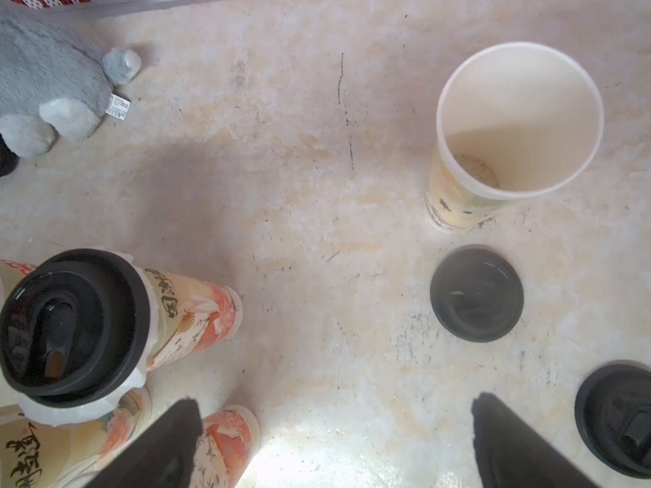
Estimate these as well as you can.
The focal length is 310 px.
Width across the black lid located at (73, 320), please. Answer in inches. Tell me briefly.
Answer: The black lid located at (73, 320) is roughly 3.3 inches across.
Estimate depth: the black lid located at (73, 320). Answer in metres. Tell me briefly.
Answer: The black lid located at (73, 320) sits 0.181 metres from the camera.
